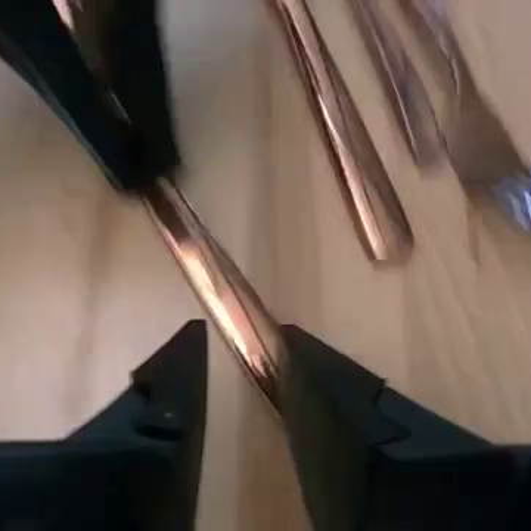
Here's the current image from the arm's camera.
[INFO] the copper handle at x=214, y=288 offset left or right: 0.7 cm to the left
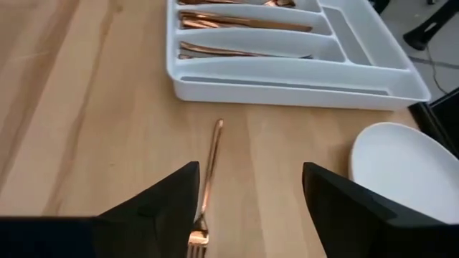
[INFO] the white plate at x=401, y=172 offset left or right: 21.9 cm to the right
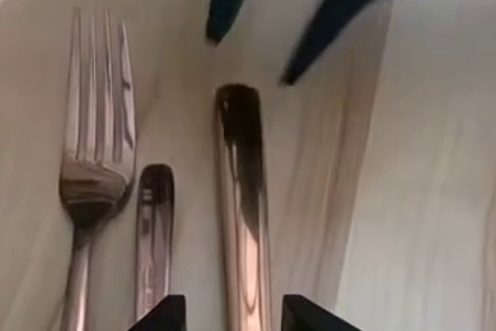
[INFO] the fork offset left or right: 4.1 cm to the left
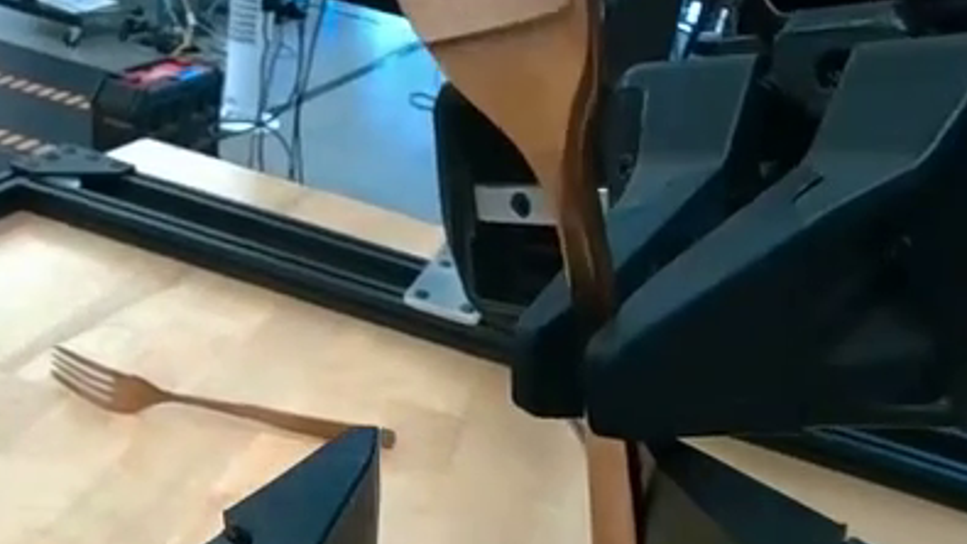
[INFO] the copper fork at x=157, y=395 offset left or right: 16.1 cm to the left
